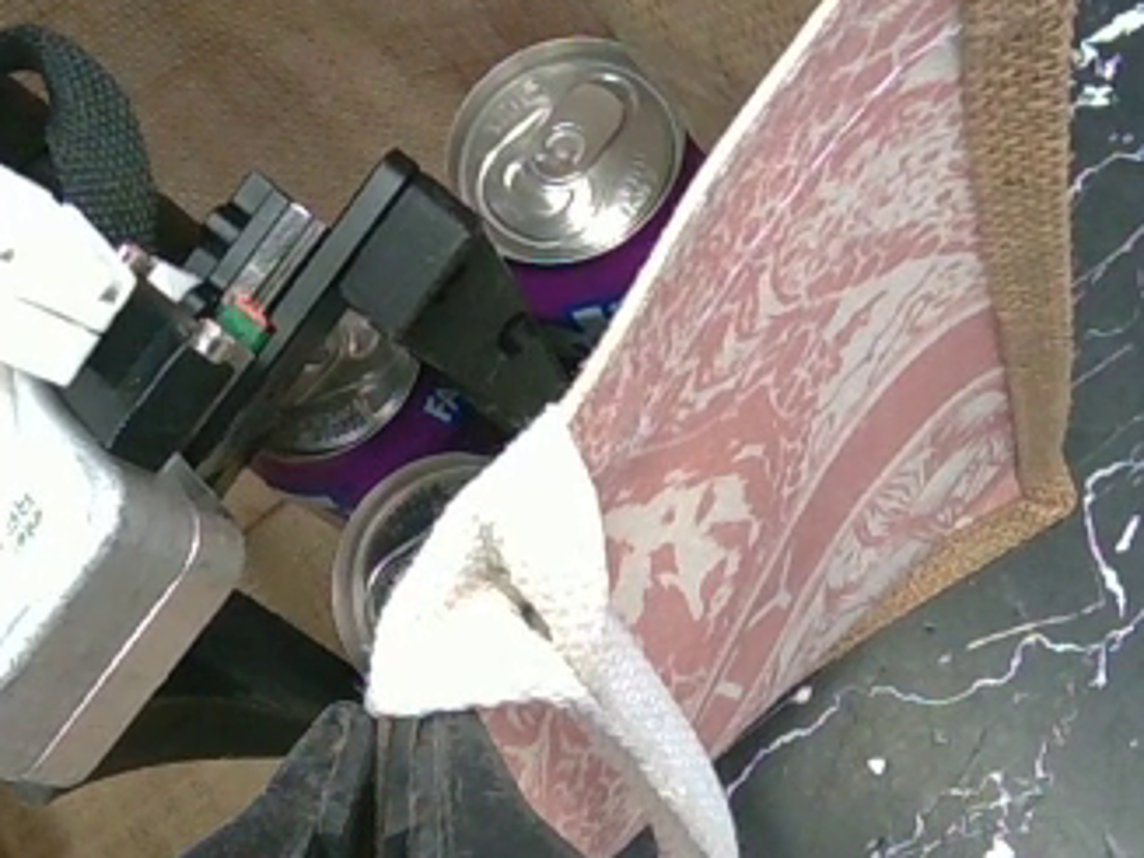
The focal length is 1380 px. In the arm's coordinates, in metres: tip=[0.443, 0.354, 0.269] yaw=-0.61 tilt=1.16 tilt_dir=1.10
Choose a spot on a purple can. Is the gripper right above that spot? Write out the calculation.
Purple can: at (575, 155)
Where the gripper would land: (389, 724)
Error right in the picture ~ -0.002 m
Error up in the picture ~ 0.140 m
Picture right, in the arm's axes = (cos(yaw), sin(yaw)) = (cos(-0.61), sin(-0.61)) = (0.820, -0.573)
Picture up, in the arm's axes = (-sin(yaw), cos(yaw)) = (0.573, 0.820)
Move = error right * picture right + error up * picture up = -0.002 * (0.820, -0.573) + 0.140 * (0.573, 0.820) = (0.079, 0.116) m
Goal = tip + move = (0.443, 0.354) + (0.079, 0.116) = (0.522, 0.470) m
Distance to move = sqrt(0.079**2 + 0.116**2) = 0.140 m
Lined up (within 0.02 m)? 0.140 >= 0.02, so no
